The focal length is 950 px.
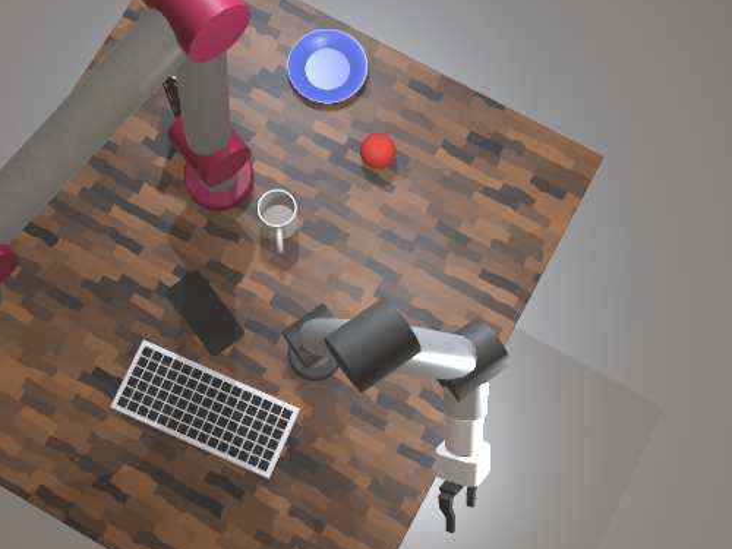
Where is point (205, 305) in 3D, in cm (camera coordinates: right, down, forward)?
(-28.3, 5.4, 167.6)

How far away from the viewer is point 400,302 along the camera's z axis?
5.587 ft

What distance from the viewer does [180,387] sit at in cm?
163.1

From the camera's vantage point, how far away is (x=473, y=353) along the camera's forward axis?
3.718ft

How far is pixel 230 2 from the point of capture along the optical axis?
3.753 ft

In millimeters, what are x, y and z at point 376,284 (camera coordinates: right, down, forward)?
(19, 19, 1708)

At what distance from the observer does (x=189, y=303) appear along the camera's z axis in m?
1.68

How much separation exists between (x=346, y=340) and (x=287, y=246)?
744 mm

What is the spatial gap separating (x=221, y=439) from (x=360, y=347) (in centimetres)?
70.4

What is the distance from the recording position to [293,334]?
145.8cm

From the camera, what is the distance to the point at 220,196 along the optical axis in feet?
5.57

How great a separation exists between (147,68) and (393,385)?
0.74 m

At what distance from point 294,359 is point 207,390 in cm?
16.2

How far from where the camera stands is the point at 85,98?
1.19 metres

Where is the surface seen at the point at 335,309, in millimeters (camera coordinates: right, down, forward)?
(-53, 63, 1694)

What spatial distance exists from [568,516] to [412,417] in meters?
0.85

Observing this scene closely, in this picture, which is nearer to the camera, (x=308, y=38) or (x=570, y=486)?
(x=308, y=38)

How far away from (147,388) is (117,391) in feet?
0.17

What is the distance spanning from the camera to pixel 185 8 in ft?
3.73
